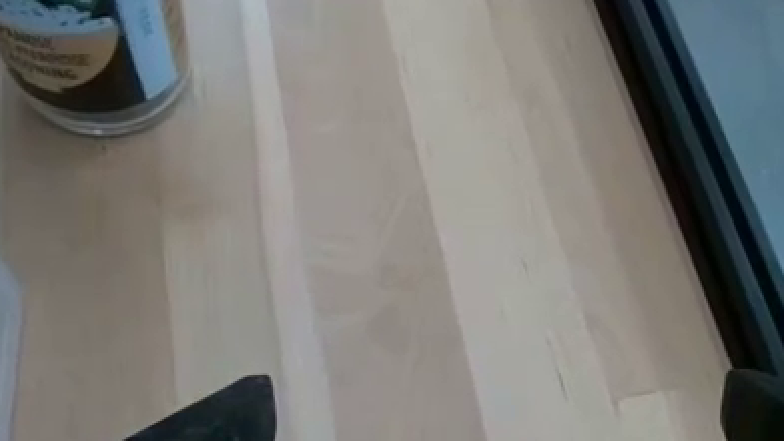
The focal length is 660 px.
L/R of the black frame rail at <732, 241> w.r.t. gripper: right
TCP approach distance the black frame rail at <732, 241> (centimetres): 14.0
